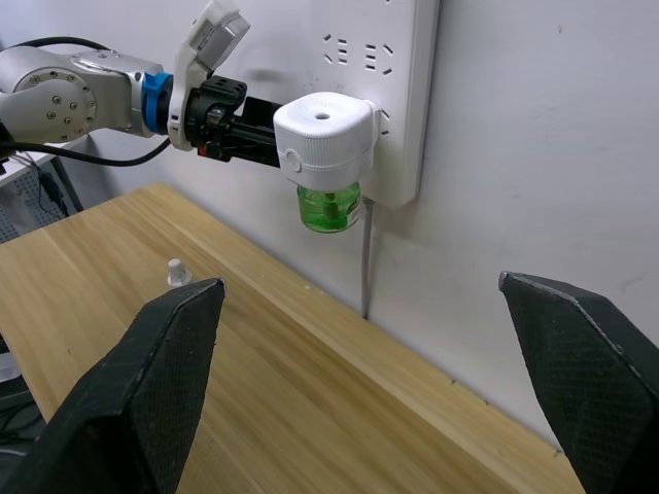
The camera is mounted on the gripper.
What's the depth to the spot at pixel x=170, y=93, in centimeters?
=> 30.5 centimeters
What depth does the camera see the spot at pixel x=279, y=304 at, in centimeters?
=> 48.6 centimeters
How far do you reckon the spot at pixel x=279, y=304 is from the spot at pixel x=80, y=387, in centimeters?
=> 42.8 centimeters
